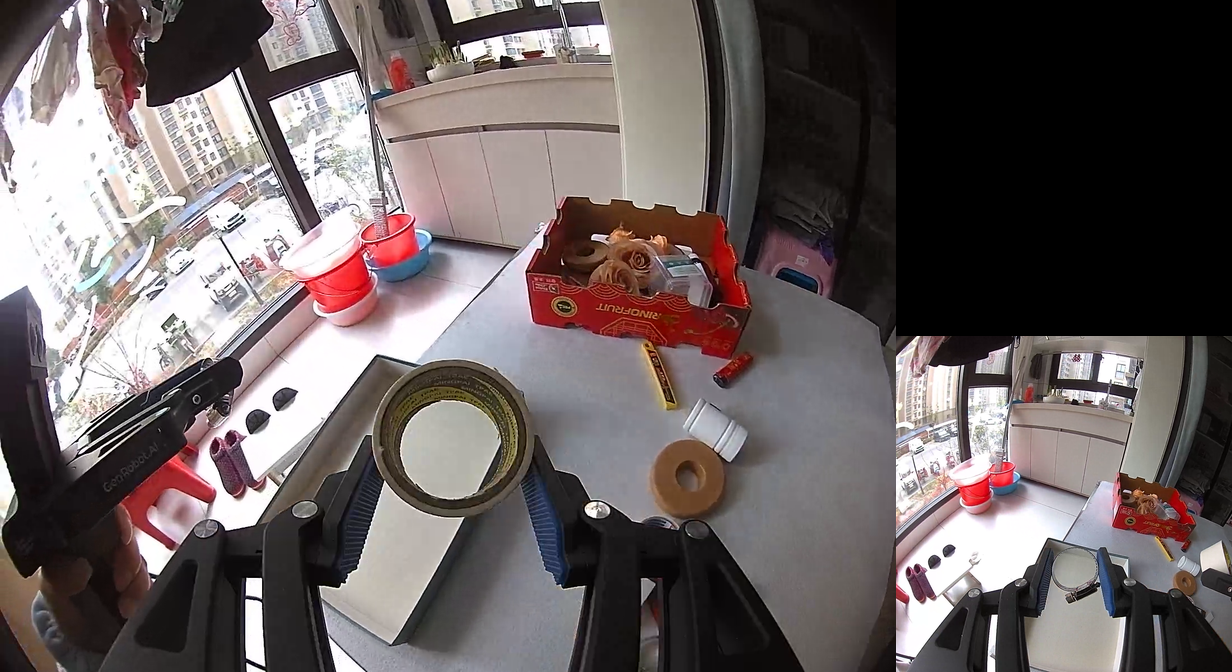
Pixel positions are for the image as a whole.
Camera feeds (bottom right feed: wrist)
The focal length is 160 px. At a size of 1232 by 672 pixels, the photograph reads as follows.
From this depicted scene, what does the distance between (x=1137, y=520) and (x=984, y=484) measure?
1146 millimetres

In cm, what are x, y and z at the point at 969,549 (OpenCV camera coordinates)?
(-66.7, 30.9, 94.1)

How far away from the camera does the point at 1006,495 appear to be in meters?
1.49

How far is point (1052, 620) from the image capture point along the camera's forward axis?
238 mm

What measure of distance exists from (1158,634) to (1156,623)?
30mm

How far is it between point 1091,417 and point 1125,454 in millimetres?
390

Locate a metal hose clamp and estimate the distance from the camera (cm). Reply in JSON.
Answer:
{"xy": [1076, 574], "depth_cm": 11.4}

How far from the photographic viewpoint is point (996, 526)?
115.6cm

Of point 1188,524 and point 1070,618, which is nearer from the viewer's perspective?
point 1070,618

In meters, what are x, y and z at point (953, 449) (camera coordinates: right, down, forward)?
(-0.988, -0.496, 1.104)

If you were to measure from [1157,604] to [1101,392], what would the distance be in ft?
6.28

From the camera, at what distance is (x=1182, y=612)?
0.04m

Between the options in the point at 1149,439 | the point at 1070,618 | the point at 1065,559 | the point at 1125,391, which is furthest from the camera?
the point at 1125,391

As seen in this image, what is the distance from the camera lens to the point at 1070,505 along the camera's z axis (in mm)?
1443

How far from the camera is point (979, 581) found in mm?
771

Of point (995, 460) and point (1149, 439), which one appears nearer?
point (1149, 439)

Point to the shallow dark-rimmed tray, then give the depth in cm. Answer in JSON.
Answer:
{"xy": [1126, 562], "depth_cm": 33.7}

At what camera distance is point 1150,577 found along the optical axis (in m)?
0.33

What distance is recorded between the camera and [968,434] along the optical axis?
1139 mm

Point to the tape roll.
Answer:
(1216,557)
